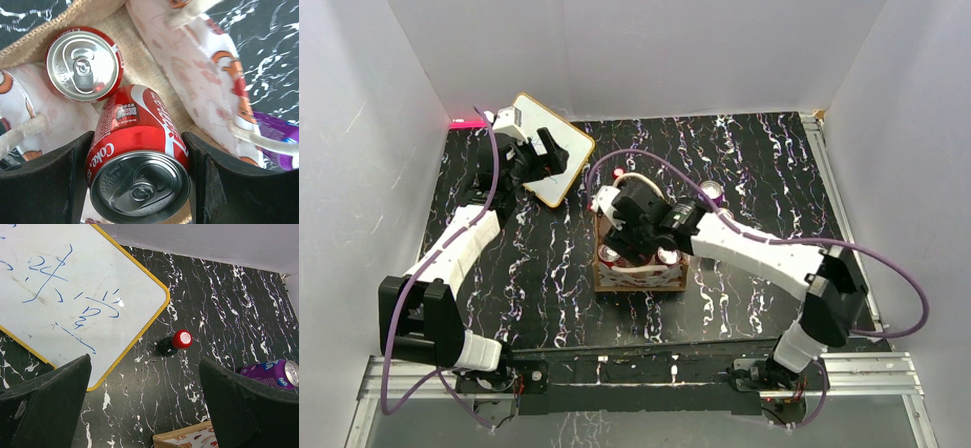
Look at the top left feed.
Q: I'd like to know which is nearer the camera: the spot at pixel 176,206 or the spot at pixel 49,186.
A: the spot at pixel 49,186
Q: Range to the red Coca-Cola can located at 140,135? No need to be exact.
A: Estimated at 10 centimeters.
Q: If you measured straight from the spot at pixel 210,212 to the red Coca-Cola can located at 140,135 with a ruler, what would you get? No need to be exact.
A: 5 centimeters or so.
Q: Compute the depth of the spot at pixel 258,55 in camera coordinates. No need to be exact.
A: It's 30 centimeters away.
Q: Find the depth of the spot at pixel 164,42. No need to be exact.
A: About 19 centimeters.
